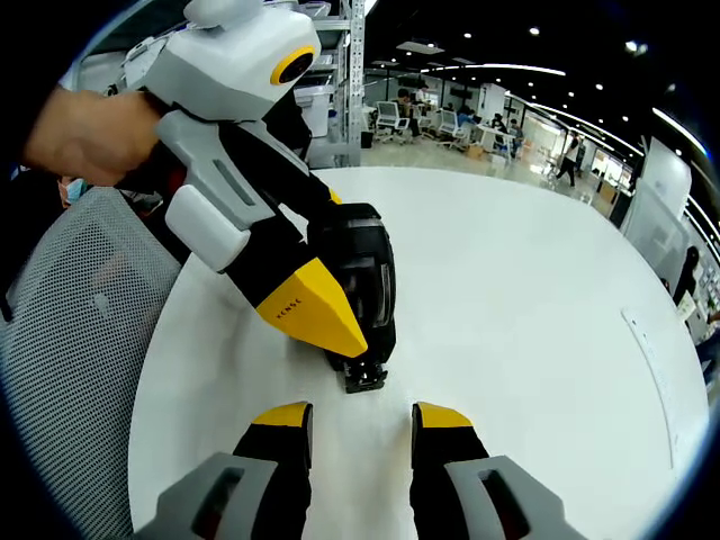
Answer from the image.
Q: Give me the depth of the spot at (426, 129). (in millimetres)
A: 3775
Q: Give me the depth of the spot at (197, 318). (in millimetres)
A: 174
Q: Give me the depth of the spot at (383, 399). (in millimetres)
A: 139
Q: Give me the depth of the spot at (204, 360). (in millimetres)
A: 147
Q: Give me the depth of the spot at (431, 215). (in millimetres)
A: 308
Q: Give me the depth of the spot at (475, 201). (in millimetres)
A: 362
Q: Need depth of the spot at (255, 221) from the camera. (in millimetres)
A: 73
